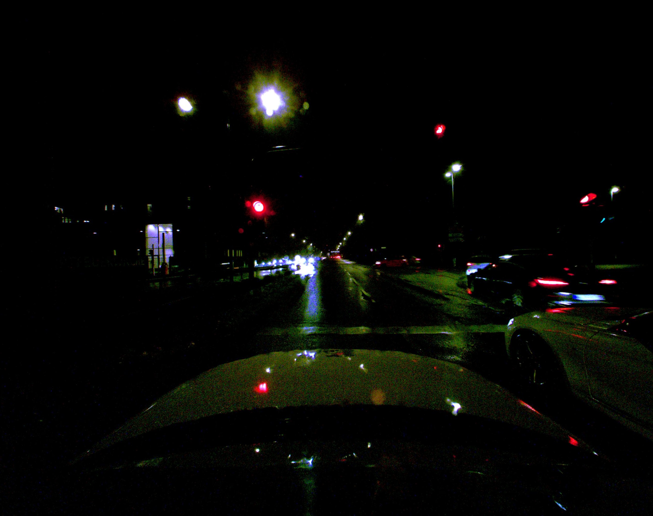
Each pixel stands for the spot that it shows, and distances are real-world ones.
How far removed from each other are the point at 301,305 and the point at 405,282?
7.97 m

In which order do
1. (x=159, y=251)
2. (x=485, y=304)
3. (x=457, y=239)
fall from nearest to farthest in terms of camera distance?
(x=485, y=304), (x=457, y=239), (x=159, y=251)

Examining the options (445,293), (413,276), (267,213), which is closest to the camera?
(267,213)

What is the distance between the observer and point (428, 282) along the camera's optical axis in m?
13.5

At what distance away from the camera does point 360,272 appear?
21.5 m

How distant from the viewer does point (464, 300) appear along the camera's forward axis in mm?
8120

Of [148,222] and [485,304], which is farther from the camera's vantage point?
[148,222]

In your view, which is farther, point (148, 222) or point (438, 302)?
point (148, 222)

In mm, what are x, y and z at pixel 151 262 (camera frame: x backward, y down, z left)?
(-32922, 749, 24225)

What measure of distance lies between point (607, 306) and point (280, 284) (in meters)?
10.7

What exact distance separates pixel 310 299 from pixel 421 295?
4333mm

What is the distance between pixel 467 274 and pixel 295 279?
10.8 meters

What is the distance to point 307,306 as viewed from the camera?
775cm

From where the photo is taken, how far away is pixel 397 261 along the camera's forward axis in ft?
90.8

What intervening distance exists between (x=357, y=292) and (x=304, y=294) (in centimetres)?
230

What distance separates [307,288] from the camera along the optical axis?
466 inches

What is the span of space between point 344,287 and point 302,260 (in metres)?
38.4

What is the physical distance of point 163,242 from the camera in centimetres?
2848

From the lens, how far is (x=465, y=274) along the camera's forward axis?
50.4 feet

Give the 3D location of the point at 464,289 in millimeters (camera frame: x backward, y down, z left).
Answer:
(-10608, 1410, -5795)

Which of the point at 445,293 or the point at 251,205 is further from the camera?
the point at 445,293

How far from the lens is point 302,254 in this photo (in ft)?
138

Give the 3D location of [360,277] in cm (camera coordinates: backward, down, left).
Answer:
(-1753, 150, -213)
